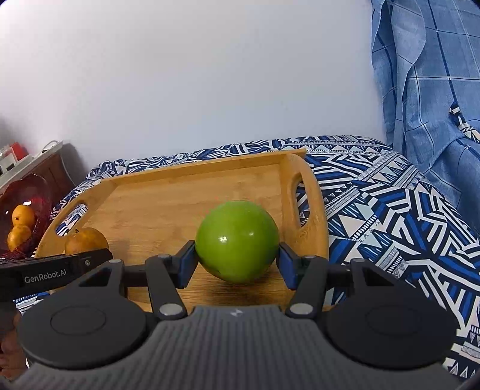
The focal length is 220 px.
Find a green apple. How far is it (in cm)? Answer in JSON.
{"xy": [237, 237], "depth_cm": 11.5}
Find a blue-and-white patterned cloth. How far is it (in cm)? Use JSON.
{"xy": [387, 217], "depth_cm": 20.9}
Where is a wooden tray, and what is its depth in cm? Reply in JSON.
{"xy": [149, 213], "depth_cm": 28.3}
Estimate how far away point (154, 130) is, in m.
0.553
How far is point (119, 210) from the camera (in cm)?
30.6
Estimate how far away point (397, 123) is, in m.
0.414
